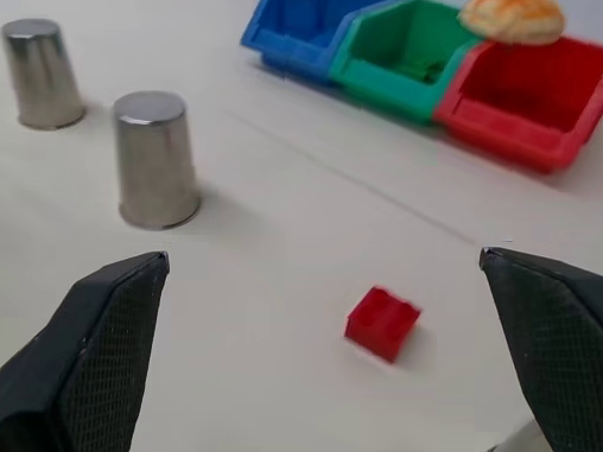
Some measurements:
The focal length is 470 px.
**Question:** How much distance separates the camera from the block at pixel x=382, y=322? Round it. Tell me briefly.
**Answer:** The block at pixel x=382, y=322 sits about 10 inches away.

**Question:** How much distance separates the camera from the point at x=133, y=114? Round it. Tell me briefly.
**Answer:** The point at x=133, y=114 sits about 11 inches away.

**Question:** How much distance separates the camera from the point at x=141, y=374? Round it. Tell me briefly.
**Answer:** The point at x=141, y=374 sits about 3 inches away.

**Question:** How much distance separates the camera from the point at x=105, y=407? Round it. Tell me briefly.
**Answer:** The point at x=105, y=407 sits about 3 inches away.

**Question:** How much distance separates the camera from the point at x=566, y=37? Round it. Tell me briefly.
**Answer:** The point at x=566, y=37 sits about 19 inches away.

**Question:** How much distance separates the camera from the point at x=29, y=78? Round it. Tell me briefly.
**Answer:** The point at x=29, y=78 sits about 14 inches away.

